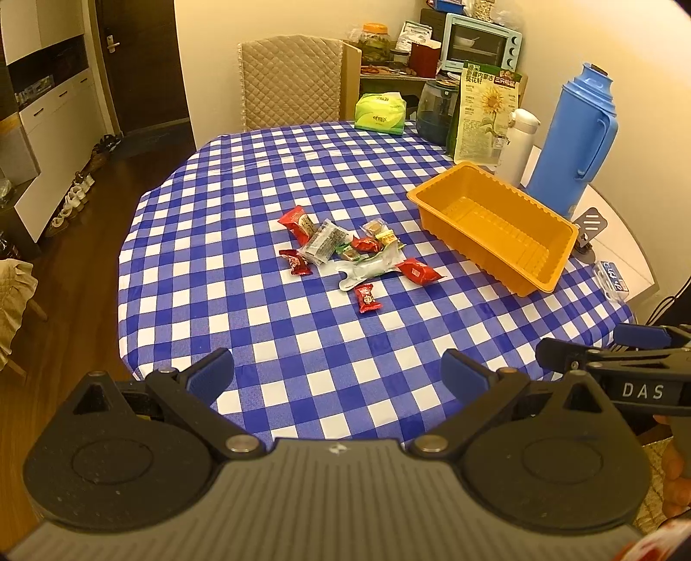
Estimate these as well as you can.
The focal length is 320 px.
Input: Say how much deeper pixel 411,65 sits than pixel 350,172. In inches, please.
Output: Approx. 21.2 in.
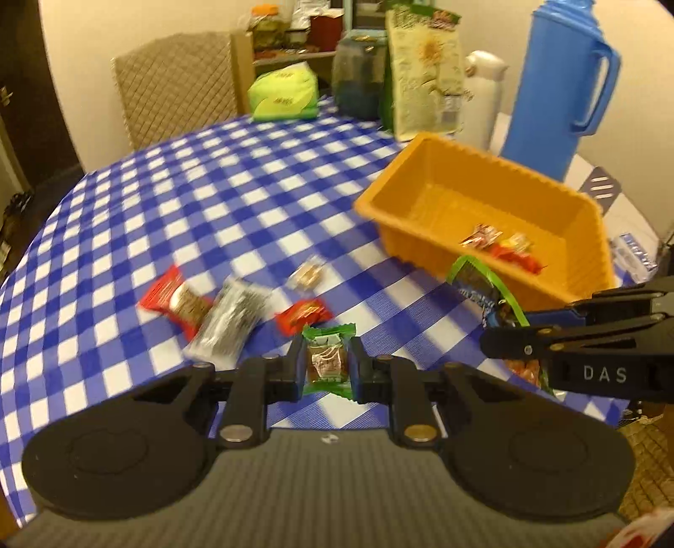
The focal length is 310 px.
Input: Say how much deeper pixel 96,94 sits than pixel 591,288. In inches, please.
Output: Approx. 24.9 in.
